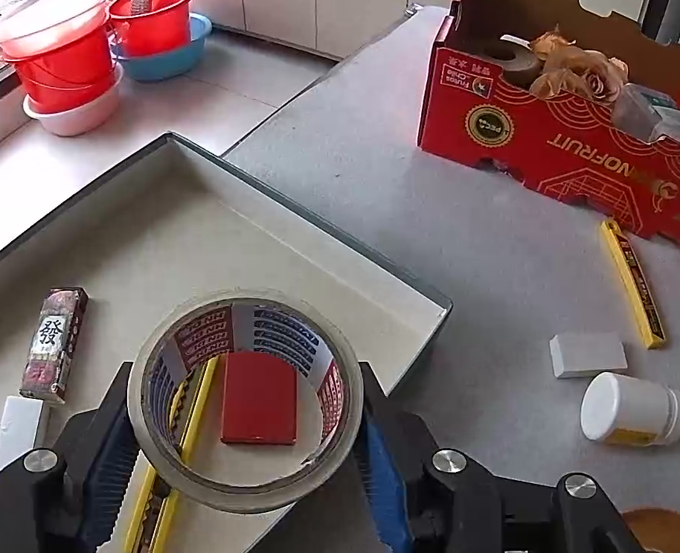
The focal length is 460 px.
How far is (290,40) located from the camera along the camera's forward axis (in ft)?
4.38

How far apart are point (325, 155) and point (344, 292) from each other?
0.390 ft

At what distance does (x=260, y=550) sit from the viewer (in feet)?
0.57

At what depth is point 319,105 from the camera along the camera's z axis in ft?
1.18

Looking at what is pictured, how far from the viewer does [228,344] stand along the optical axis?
0.12 m

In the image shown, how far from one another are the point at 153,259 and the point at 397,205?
15.9cm

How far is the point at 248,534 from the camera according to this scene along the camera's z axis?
0.17 m

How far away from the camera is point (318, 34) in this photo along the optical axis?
1269mm

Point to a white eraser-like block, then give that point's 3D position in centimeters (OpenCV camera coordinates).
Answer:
(588, 354), at (14.4, 4.5, 23.3)

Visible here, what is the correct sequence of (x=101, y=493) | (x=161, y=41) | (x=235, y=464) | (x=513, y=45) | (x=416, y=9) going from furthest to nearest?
(x=161, y=41) > (x=416, y=9) > (x=513, y=45) > (x=235, y=464) > (x=101, y=493)

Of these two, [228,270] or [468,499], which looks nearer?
[468,499]

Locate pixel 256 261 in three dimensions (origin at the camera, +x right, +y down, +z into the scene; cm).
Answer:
(-4.8, -0.8, 26.0)

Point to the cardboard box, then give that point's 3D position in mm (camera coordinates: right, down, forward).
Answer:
(591, 141), at (173, -85, 266)

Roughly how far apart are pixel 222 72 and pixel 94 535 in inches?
58.94

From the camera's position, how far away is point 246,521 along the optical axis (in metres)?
0.18

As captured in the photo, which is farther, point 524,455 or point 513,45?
point 513,45

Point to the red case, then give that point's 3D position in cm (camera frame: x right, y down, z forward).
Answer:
(260, 397), at (-3.5, 5.5, 20.1)

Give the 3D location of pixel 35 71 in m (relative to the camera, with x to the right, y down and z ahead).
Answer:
(-0.796, -0.557, 0.941)

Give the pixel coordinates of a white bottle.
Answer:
(632,408)

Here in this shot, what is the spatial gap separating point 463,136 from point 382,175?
0.07m

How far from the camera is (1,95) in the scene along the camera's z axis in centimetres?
105.7
